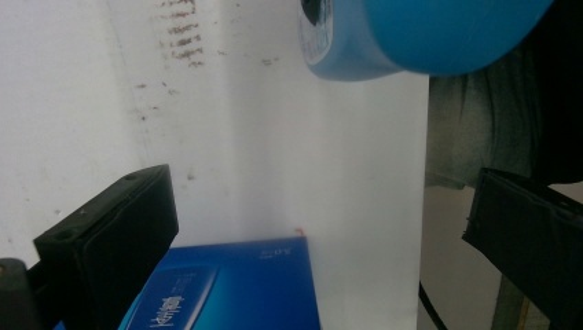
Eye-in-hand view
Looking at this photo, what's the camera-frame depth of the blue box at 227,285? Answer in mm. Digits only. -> 276
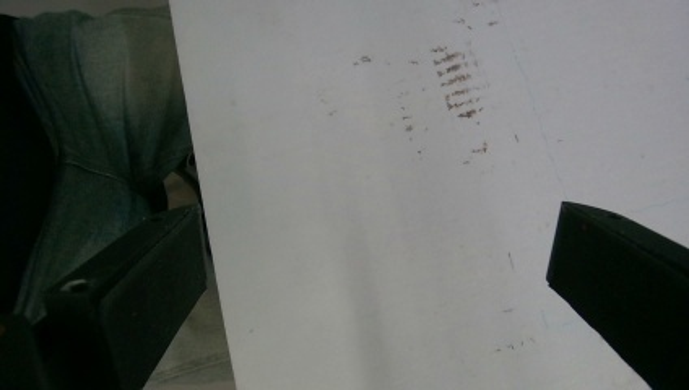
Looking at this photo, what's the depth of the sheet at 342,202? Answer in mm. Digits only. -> 295
